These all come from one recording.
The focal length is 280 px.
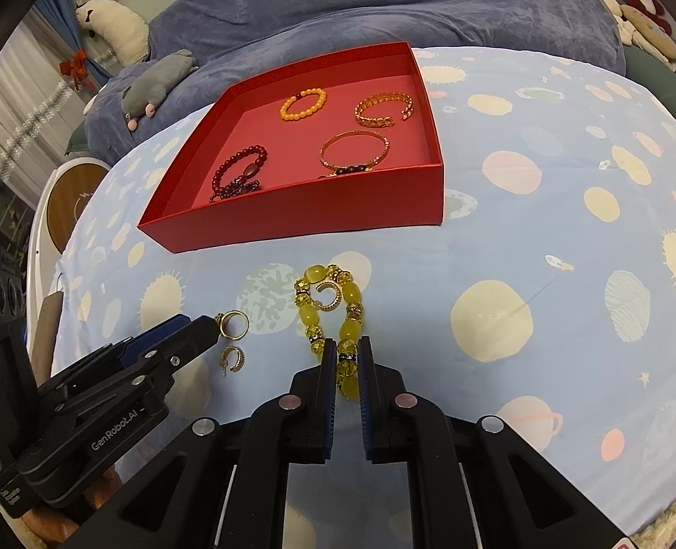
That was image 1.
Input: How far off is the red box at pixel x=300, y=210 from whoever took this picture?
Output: 16.8 centimetres
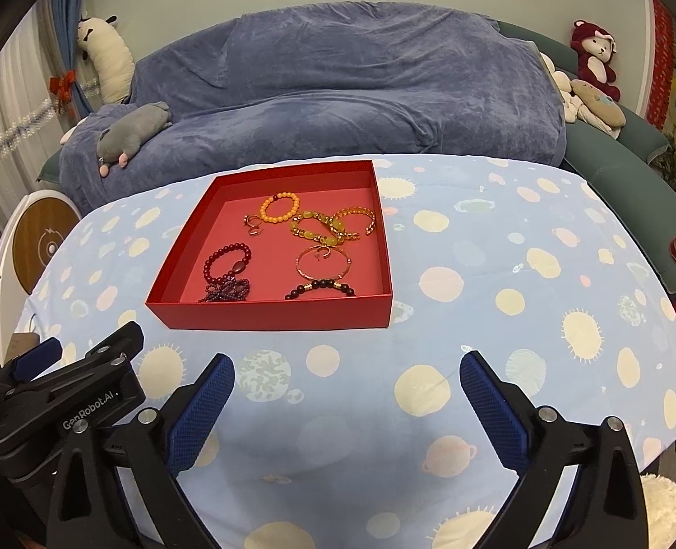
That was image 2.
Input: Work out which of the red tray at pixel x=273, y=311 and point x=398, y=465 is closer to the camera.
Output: point x=398, y=465
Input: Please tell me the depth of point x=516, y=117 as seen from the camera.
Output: 79.7 centimetres
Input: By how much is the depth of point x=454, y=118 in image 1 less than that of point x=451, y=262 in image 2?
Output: 8.6 centimetres
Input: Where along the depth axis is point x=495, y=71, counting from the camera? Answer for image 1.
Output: 24.3 centimetres
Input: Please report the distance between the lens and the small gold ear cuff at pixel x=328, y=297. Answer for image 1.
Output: 16.8 centimetres
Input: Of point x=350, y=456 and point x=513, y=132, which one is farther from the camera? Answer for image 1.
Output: point x=513, y=132
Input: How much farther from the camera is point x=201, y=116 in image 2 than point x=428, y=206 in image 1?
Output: 93.6 centimetres
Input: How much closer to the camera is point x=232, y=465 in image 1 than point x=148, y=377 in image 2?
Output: 17.0 centimetres
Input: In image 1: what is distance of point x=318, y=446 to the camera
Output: 6.1 centimetres
